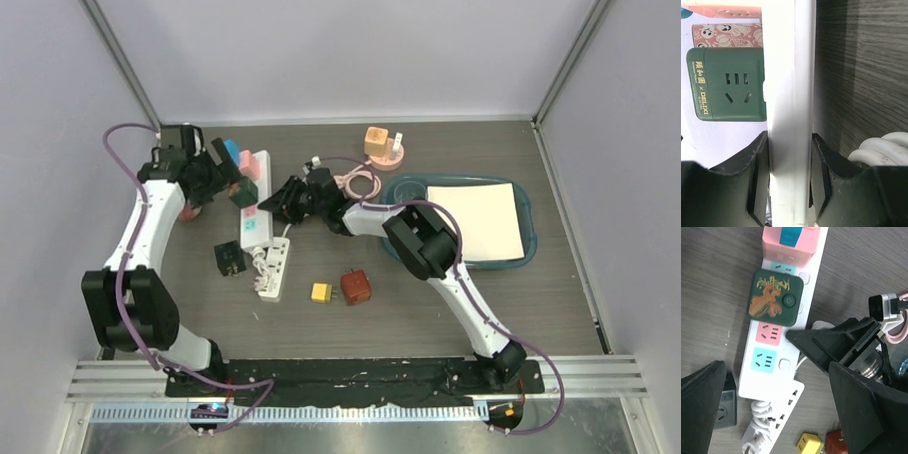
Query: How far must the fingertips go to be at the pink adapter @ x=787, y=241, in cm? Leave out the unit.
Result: 12.1
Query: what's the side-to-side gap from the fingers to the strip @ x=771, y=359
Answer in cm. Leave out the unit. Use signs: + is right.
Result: -1.0
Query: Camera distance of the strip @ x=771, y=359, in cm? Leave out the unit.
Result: 26.1
